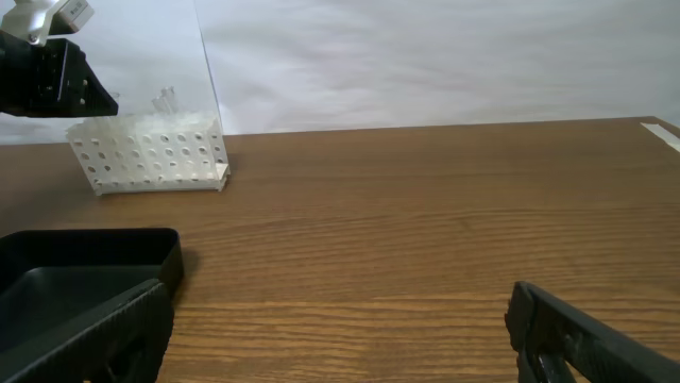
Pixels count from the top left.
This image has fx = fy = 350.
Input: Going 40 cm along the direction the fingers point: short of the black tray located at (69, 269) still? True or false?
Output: False
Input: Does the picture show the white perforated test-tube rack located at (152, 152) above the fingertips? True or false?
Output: True
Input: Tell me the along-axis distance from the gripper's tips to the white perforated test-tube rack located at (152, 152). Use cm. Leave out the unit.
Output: 34.0
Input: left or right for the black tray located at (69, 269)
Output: left
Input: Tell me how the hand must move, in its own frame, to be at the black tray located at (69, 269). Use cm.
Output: left 28.1; down 16.3; forward 19.8
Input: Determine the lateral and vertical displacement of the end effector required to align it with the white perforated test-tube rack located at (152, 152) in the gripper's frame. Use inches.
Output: left 9.7; down 3.5
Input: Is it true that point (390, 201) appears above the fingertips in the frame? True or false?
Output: True
